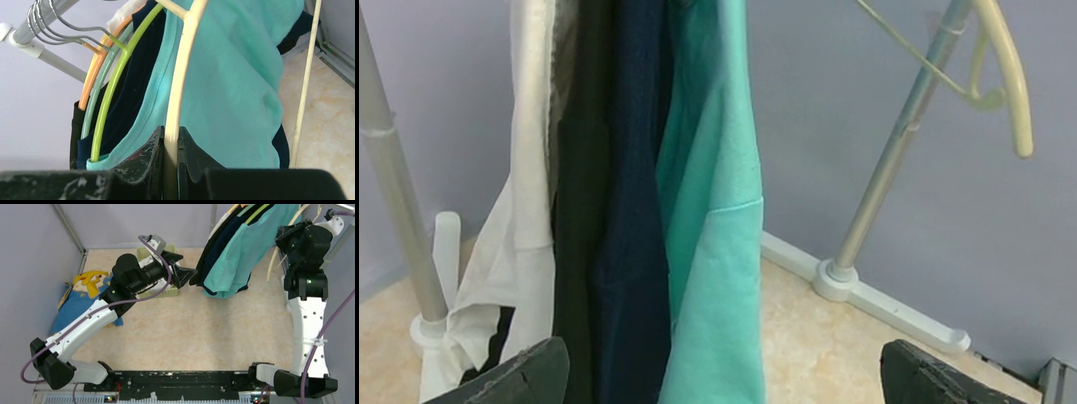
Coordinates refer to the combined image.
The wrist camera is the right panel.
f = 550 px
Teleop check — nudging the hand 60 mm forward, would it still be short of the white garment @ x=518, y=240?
yes

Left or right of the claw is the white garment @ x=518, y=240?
left

